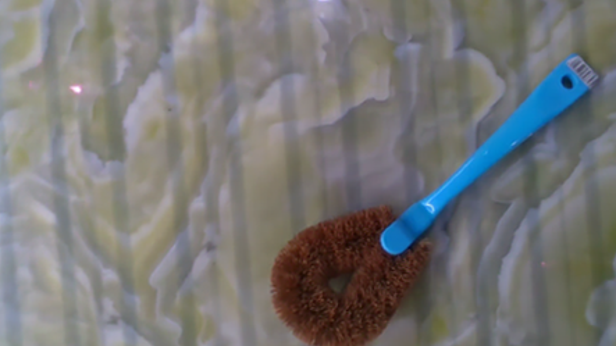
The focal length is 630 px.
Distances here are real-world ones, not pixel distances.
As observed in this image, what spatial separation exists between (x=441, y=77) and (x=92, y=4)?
0.243m

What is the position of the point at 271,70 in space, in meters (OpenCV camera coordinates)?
(-0.024, -0.070, 0.435)

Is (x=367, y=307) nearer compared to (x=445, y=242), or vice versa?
(x=367, y=307)

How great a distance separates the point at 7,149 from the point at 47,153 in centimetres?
2.8

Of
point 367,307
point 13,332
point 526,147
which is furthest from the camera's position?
point 13,332

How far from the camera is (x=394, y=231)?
389 mm

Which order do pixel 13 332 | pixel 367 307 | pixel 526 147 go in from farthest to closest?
pixel 13 332, pixel 526 147, pixel 367 307

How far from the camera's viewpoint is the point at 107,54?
0.445 m

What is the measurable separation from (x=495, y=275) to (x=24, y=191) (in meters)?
0.327

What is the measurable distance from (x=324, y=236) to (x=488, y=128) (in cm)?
13.6

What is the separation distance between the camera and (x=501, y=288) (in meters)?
0.417

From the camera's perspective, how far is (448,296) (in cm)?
42.0

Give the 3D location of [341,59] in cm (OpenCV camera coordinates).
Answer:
(2.3, -7.8, 43.1)

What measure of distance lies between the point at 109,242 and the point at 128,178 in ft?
0.150

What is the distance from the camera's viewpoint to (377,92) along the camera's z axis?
428mm

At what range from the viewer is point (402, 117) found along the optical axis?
426 millimetres

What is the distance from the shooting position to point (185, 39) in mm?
441

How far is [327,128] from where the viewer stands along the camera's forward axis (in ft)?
1.412

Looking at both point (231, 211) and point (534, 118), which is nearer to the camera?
point (534, 118)

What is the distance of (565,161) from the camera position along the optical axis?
0.415 meters

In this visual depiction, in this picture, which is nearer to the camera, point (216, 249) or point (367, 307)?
point (367, 307)

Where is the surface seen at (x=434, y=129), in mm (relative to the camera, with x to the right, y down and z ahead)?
(86, -29, 424)

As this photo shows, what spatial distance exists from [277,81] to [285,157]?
0.053m
